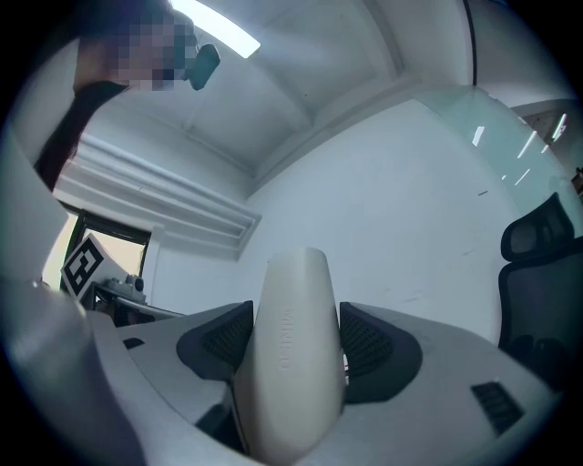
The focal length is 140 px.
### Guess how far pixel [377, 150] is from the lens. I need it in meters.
0.980 m

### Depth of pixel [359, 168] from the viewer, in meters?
1.054 m

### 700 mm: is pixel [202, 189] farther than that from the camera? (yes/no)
yes

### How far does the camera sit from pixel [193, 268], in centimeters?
144.4 cm

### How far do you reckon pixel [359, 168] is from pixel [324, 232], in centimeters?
63.4 cm

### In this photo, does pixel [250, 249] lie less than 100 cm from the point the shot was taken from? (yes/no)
no

